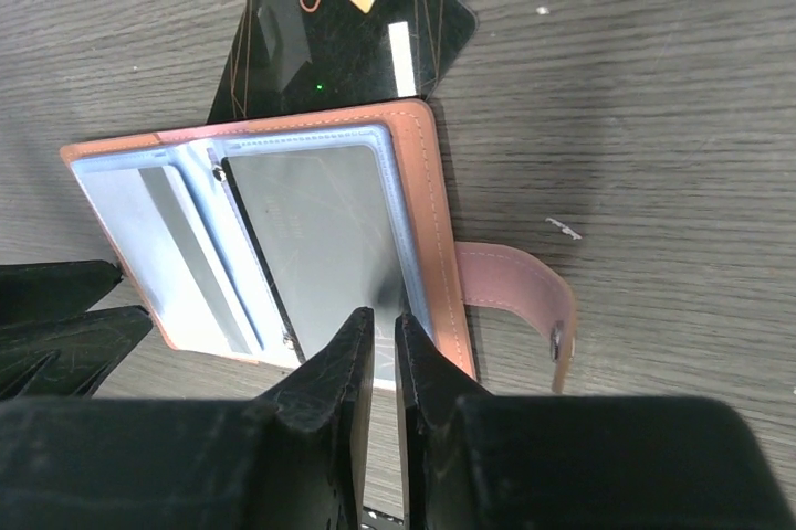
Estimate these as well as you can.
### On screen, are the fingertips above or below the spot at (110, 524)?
Above.

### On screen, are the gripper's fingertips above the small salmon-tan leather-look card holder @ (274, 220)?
Nope.

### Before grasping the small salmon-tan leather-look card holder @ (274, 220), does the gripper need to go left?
Yep.

